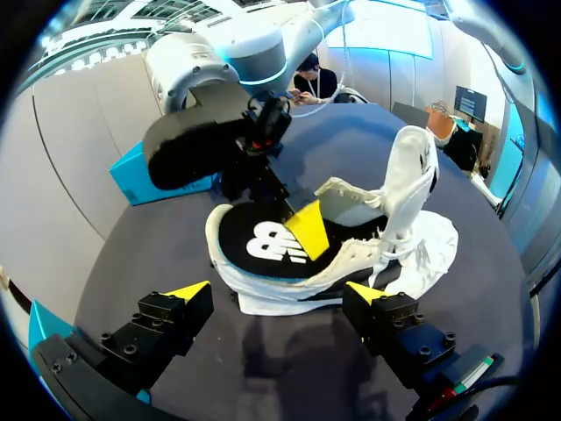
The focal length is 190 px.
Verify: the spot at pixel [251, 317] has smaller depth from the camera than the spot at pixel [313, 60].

Yes.

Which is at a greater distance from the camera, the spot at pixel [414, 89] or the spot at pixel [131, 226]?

spot at pixel [414, 89]

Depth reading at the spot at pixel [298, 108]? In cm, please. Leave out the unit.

79.5

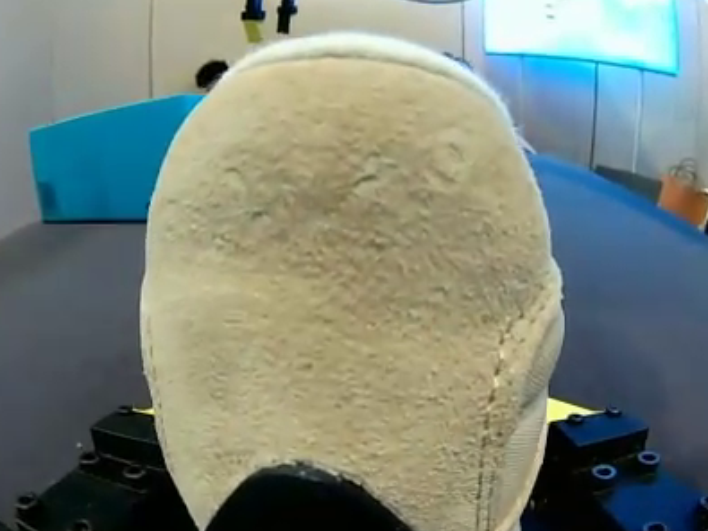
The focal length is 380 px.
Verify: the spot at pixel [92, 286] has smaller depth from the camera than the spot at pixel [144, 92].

Yes.

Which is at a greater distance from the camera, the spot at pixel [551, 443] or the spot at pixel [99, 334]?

spot at pixel [99, 334]

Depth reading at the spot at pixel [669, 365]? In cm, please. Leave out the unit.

14.8

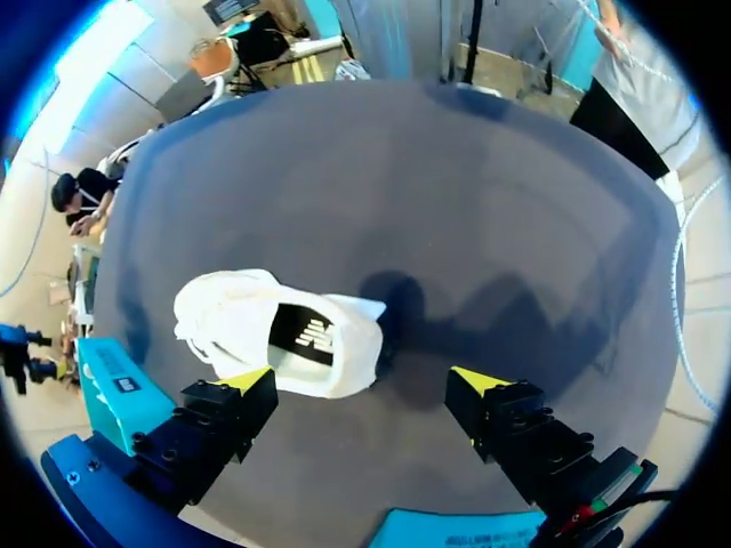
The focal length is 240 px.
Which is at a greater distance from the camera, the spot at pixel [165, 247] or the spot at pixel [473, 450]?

spot at pixel [165, 247]

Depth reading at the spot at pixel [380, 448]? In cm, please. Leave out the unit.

23.9

